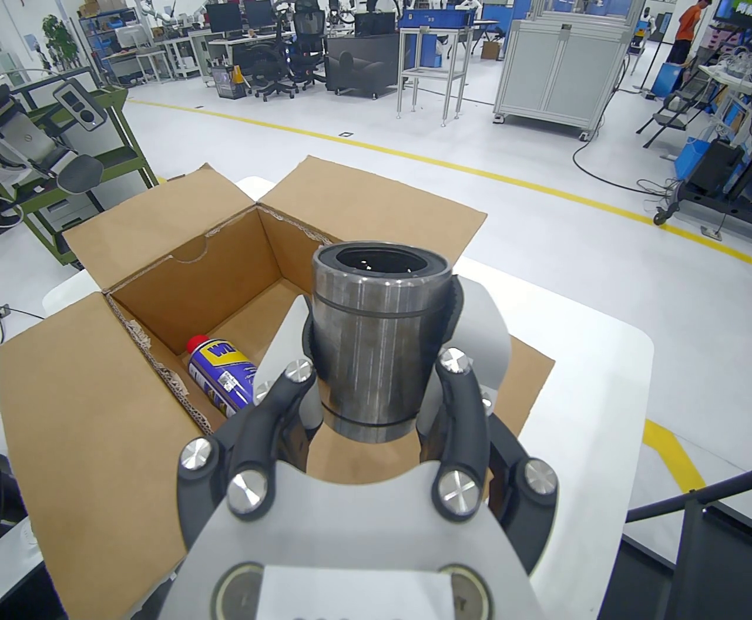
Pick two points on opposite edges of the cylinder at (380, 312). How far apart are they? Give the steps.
Real size ~ 7.7 cm
Edge pixels: (379, 442), (382, 242)
Apparent size = sqrt((382 - 379)**2 + (442 - 242)**2) = 200 px
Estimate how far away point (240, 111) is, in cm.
361.6
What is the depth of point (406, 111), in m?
3.261
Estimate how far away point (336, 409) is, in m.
0.104
